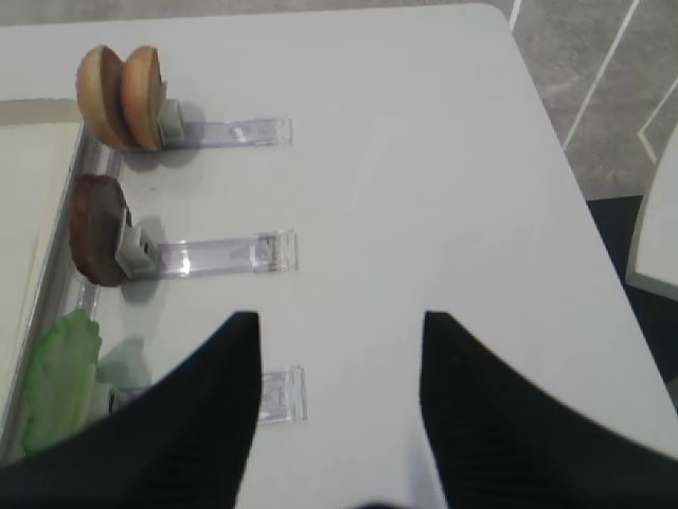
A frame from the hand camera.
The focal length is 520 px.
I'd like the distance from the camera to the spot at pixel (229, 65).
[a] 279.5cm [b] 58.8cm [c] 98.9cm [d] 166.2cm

b

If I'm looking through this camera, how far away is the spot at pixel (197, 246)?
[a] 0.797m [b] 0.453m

b

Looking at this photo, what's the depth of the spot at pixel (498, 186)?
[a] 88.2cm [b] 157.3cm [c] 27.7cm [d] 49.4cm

d

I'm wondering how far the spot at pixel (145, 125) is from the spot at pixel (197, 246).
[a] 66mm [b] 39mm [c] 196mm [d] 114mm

d

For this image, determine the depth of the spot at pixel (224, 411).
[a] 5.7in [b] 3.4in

b

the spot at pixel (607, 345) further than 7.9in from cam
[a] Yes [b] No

a

